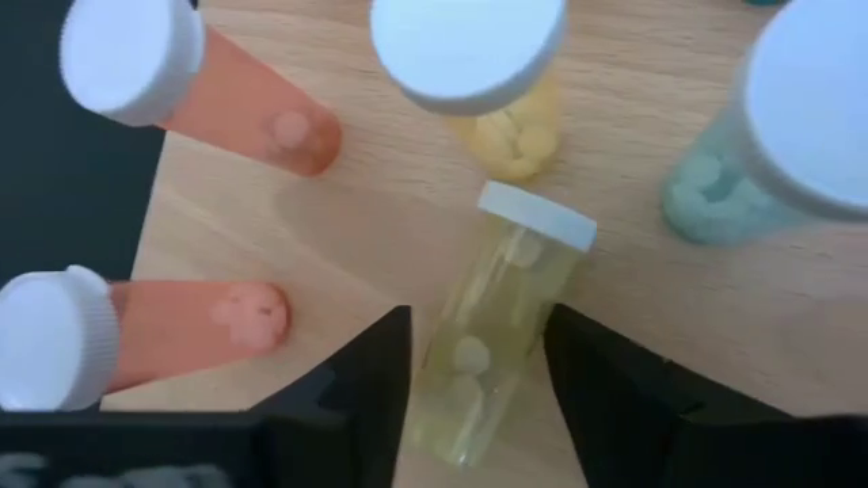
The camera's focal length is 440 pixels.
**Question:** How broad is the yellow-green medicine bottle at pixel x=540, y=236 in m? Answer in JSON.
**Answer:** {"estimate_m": 0.021}

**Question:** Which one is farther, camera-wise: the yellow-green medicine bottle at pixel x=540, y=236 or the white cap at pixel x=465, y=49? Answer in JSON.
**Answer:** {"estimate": "yellow-green medicine bottle"}

